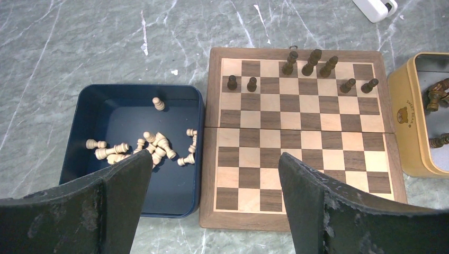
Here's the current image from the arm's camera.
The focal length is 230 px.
The distance separating the board at pixel (309, 121) from the fingertips is 24 cm.
Among the dark blue tray at pixel (117, 114) and the yellow tray at pixel (424, 69), the end effector's fingertips are closer to the dark blue tray.
